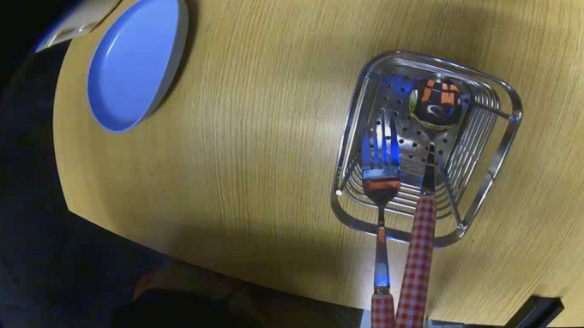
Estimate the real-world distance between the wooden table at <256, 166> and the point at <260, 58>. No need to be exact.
Just about 0.12 m.
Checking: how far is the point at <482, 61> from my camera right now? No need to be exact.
0.17 m, roughly.
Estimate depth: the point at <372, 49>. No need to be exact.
0.20 m or so.
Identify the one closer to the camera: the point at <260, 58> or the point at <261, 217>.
Pretty sure it's the point at <260, 58>.
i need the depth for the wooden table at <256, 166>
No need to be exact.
Estimated at 0.27 m.
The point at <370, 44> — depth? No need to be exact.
Roughly 0.20 m from the viewpoint.
